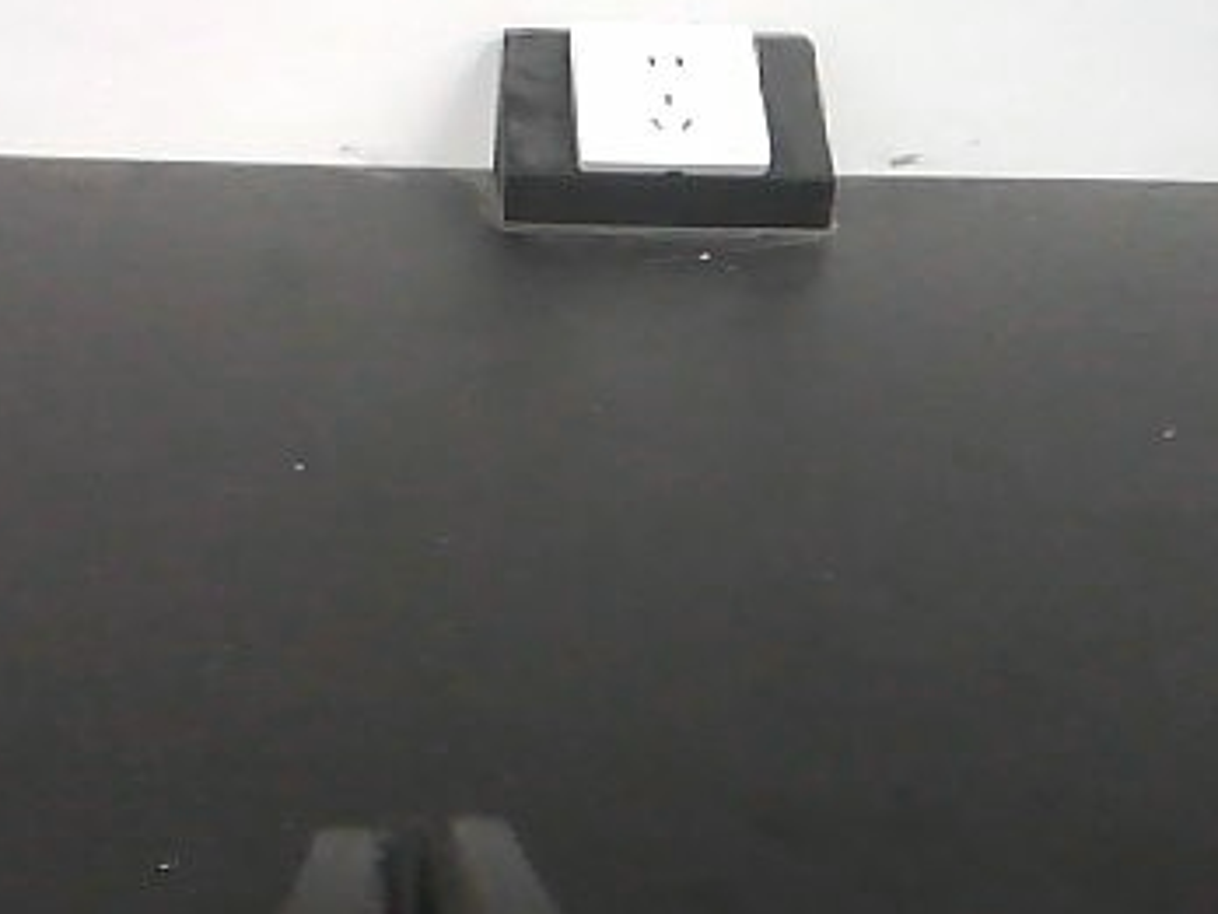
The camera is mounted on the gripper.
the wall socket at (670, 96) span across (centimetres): 8.5
